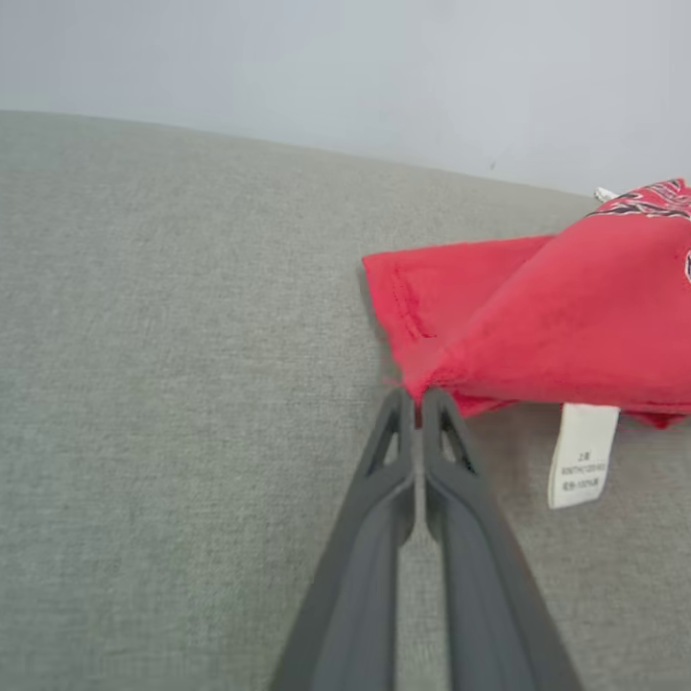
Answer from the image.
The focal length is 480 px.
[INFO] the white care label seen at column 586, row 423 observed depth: 15.2 centimetres
